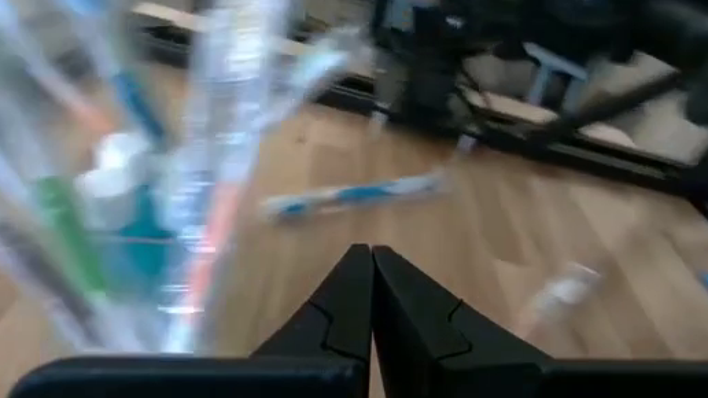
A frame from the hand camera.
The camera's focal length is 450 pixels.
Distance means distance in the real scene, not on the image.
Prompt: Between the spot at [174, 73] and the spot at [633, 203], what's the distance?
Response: 549 mm

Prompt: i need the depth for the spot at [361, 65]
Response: 630 mm

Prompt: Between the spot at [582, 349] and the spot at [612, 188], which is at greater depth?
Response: the spot at [612, 188]

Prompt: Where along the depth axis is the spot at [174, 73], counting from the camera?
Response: 479 mm

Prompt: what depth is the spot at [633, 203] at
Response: 538 mm

